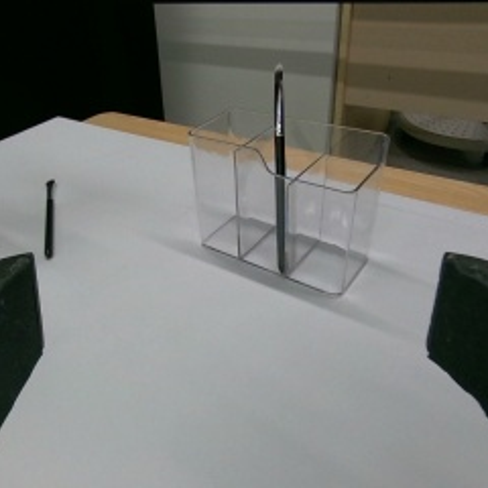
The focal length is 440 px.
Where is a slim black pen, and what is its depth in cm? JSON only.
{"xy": [279, 198], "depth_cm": 29.8}
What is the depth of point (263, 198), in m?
0.308
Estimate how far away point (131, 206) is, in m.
0.450
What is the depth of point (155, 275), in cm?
35.3
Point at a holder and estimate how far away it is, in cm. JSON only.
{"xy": [334, 155], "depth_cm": 31.6}
